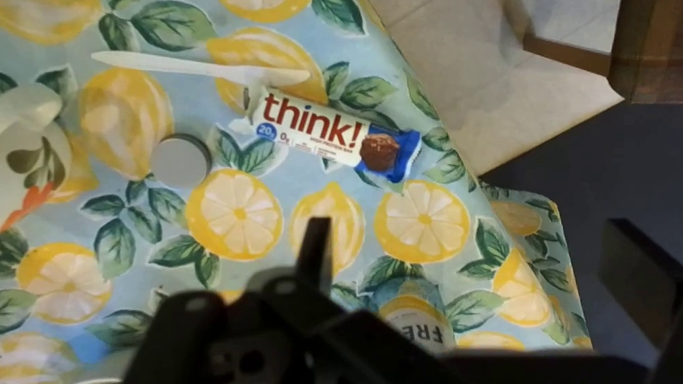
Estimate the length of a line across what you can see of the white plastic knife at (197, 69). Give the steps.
True size: about 15.1 cm
Opposite edges: (93, 58), (303, 81)
Size in pixels = sqrt((303 - 93)^2 + (81 - 58)^2) = 211 px
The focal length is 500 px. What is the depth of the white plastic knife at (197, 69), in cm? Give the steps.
Distance = focal length * true size / size in pixels = 500 * 15.1 / 211 = 35.8 cm
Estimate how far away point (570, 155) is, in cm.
122.6
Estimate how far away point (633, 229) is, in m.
0.124
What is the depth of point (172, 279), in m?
0.425
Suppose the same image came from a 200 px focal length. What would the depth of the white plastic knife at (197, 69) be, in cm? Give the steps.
Distance = focal length * true size / size in pixels = 200 * 15.1 / 211 = 14.3 cm
